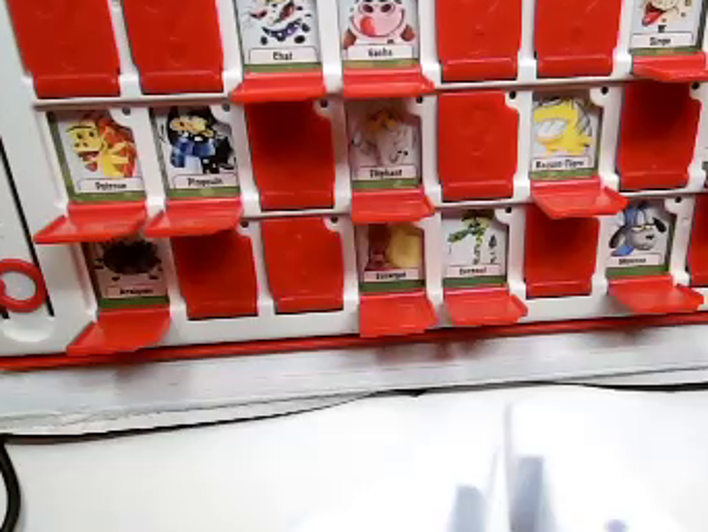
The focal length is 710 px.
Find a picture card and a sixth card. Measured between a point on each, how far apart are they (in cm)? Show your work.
Picture card: pixel (667, 5), depth ≈ 23.8 cm
Sixth card: pixel (574, 11), depth ≈ 22.9 cm
Difference across the image ≈ 3.3 cm
Depth difference = 23.8 − 22.9 = 0.9 cm
Total distance = √(difference across the image² + depth difference²) = √(3.3² + 0.9²) = 3.4 cm
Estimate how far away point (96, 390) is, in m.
0.273
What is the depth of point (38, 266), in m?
0.251
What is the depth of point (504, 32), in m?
0.230
